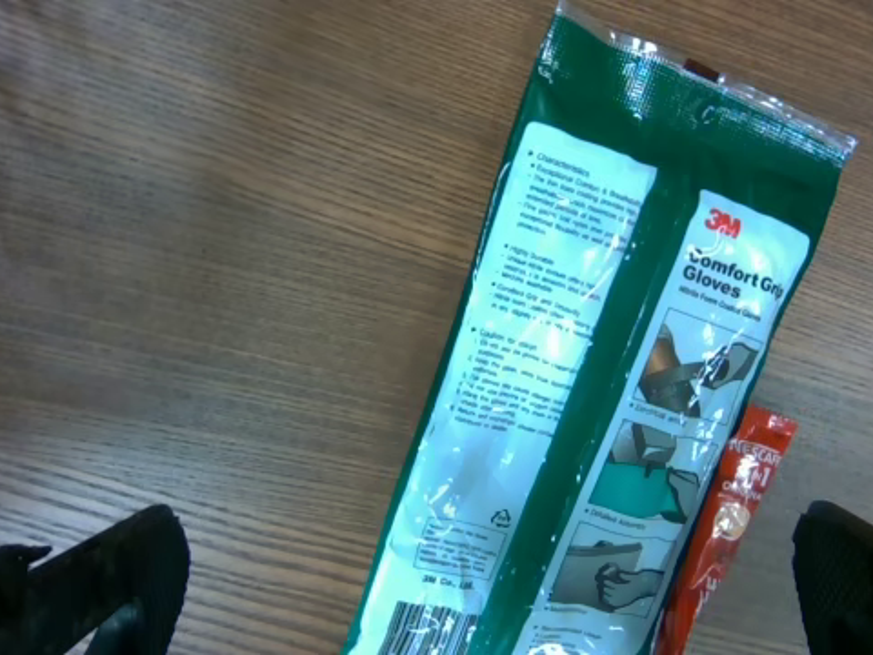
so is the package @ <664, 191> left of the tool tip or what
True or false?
False
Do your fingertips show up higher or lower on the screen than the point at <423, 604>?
Higher
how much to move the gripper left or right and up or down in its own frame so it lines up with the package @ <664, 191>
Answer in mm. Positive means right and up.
[66, 21]
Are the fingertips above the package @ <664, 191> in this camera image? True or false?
False
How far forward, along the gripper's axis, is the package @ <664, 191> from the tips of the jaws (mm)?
153
